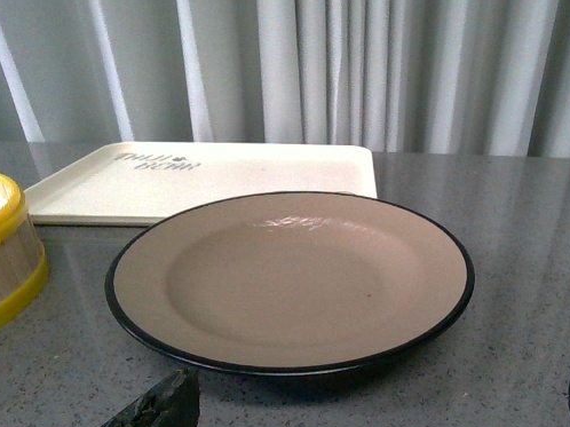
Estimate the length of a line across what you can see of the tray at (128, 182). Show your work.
Actual size: about 38.8 cm
Opposite edges: (37, 183), (374, 183)
Size in pixels = 374 - 37 = 337 px
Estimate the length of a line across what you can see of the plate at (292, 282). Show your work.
Actual size: about 21.1 cm
Opposite edges: (105, 283), (473, 283)
Size in pixels = 473 - 105 = 368 px
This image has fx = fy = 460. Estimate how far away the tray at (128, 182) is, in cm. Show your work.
Distance = focal length * actual size / size in pixels = 460 * 38.8 / 337 = 53.0 cm
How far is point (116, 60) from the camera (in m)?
0.649
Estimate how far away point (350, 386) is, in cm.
25.7
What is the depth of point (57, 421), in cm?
23.5
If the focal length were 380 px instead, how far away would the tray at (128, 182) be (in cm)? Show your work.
Distance = focal length * actual size / size in pixels = 380 * 38.8 / 337 = 43.8 cm
